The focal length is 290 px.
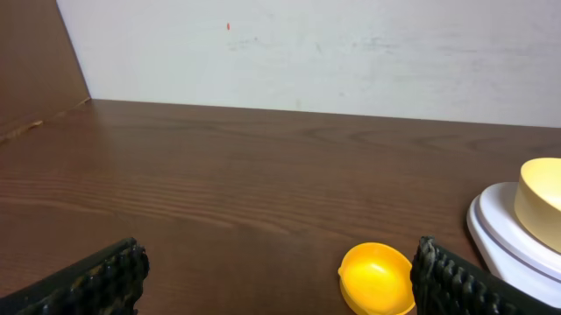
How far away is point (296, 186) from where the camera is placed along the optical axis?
38.8 centimetres

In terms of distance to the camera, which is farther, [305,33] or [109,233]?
[305,33]

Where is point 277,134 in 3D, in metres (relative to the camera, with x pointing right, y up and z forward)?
(-0.010, 0.043, 0.520)

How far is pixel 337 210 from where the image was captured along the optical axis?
349 mm

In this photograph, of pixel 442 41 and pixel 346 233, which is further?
pixel 442 41

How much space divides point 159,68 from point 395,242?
0.563 metres

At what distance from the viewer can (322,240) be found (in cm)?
30.8

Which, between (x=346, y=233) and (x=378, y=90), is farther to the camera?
(x=378, y=90)

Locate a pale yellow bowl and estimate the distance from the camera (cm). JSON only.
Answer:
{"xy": [539, 191], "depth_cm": 24.9}

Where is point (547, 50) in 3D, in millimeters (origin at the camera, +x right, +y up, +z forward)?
(469, 191, 501)

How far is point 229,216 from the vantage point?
1.108 feet

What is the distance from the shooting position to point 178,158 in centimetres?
44.5

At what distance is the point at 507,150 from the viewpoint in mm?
477

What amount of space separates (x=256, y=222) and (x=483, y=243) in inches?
9.24

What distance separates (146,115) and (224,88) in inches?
6.66

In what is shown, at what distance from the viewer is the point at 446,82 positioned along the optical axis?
1.793ft

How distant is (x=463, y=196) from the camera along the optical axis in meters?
0.374

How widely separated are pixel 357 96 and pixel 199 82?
33.3 cm

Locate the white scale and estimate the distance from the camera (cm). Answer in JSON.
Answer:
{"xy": [502, 236], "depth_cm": 27.0}

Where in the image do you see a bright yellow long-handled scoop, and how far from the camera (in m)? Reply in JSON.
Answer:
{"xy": [377, 278], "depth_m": 0.269}
